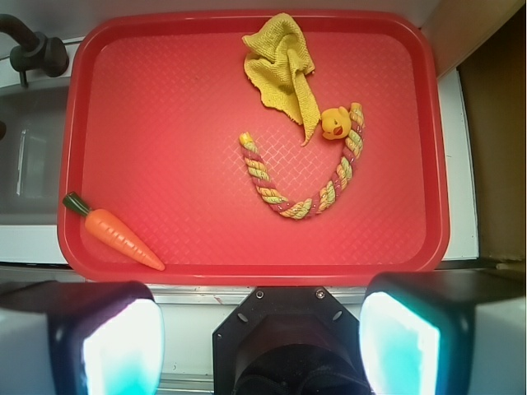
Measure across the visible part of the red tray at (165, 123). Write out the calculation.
Real size ≈ 42.1 cm
Edges: (63, 148), (442, 148)
Apparent size = 442 - 63 = 379 px
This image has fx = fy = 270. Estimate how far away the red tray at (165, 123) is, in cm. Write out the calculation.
Depth = focal length * real size / apparent size = 270 * 42.1 / 379 = 30.0 cm
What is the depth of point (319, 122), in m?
0.301
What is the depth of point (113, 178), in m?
0.304
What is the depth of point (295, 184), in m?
0.296
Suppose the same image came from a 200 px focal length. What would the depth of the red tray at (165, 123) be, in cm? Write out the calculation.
Depth = focal length * real size / apparent size = 200 * 42.1 / 379 = 22.2 cm
